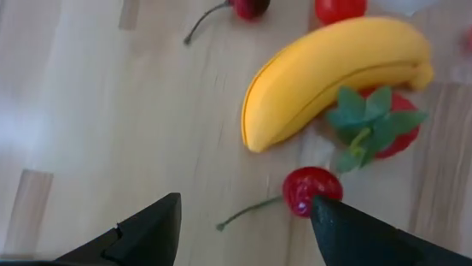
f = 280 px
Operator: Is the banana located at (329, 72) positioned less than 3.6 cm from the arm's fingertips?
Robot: No
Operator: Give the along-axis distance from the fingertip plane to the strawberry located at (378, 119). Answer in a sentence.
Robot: Along the tool axis, the strawberry located at (378, 119) sits beyond the tool tip by 1.8 cm.
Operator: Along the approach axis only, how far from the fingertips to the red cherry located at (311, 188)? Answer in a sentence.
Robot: Along the tool axis, the red cherry located at (311, 188) sits beyond the tool tip by 1.5 cm.
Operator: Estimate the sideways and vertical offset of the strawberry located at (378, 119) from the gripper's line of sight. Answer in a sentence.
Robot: The in-plane displacement between the gripper axis and the strawberry located at (378, 119) amounts to 5.6 cm right and 3.0 cm up.
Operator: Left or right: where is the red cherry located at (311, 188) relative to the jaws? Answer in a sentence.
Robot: Relative to my fingers, the red cherry located at (311, 188) is on my right.
